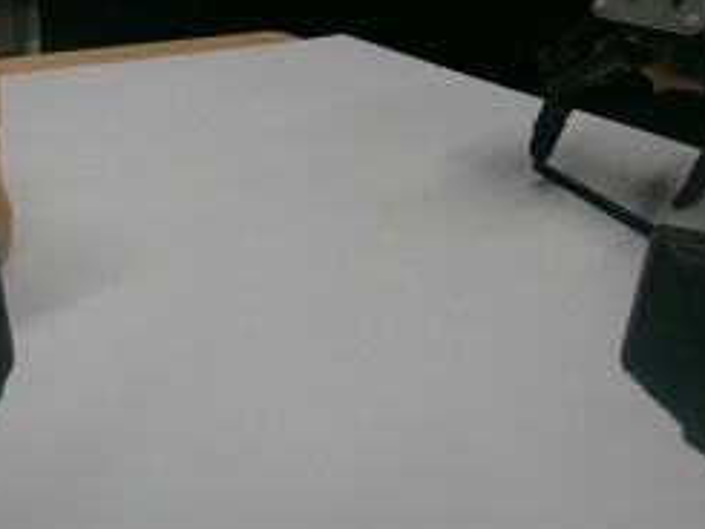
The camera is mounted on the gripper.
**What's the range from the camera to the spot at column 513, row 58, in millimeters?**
1071

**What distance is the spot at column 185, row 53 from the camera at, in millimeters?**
601

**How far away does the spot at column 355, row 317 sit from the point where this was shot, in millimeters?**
261

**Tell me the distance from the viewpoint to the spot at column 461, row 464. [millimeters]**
205

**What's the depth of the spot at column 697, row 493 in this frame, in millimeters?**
219

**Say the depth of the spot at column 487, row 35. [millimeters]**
1097

